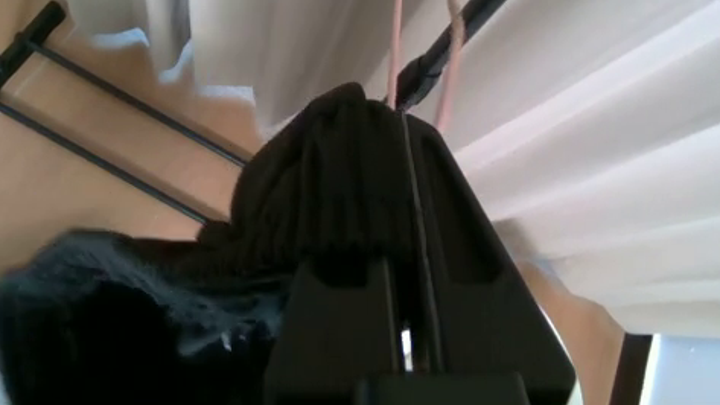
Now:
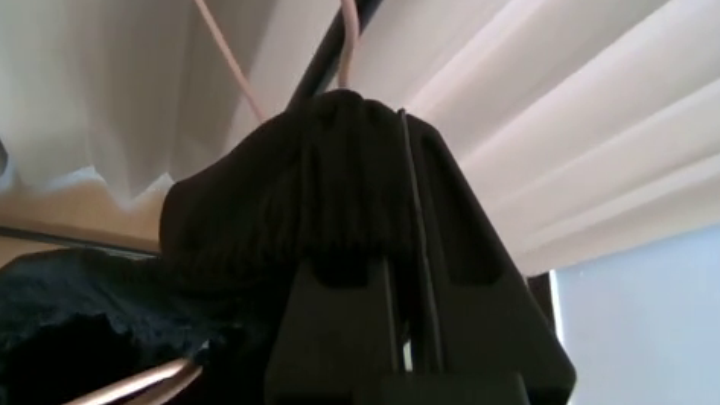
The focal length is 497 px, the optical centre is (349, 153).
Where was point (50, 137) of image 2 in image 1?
[220, 46]
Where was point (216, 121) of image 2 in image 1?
[364, 67]
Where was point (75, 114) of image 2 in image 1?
[245, 31]
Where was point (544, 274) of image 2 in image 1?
[646, 336]
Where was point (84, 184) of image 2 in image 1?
[235, 101]
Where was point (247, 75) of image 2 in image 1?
[407, 27]
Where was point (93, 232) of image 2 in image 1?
[228, 141]
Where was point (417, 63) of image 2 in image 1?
[582, 57]
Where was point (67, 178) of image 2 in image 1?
[221, 89]
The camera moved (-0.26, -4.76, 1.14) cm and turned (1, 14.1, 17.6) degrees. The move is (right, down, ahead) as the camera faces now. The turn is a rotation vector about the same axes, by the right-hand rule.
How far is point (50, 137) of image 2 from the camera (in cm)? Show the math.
In image 1: (220, 46)
Lens distortion: small
With the camera's turn undone = (220, 46) rotated by (-1, -14.1, -17.6) degrees = (51, 112)
Disparity in y = 112 - 137 = -25 px
Pixels from centre = 112 - 153 = -41 px
Depth = (focal length * move down - pixels from centre * move ahead) / disparity = (497 * (-4.76) - (-41) * 1.14) / (-25) = (-2365.72 - (-46.74)) / (-25) = -2318.98 / (-25) = 92.8 cm
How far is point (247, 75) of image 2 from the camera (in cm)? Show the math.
In image 1: (407, 27)
Lens distortion: small
With the camera's turn undone = (407, 27) rotated by (-1, -14.1, -17.6) degrees = (246, 42)
Disparity in y = 42 - 75 = -33 px
Pixels from centre = 42 - 153 = -111 px
Depth = (focal length * move down - pixels from centre * move ahead) / disparity = (497 * (-4.76) - (-111) * 1.14) / (-33) = (-2365.72 - (-126.54)) / (-33) = -2239.18 / (-33) = 67.9 cm
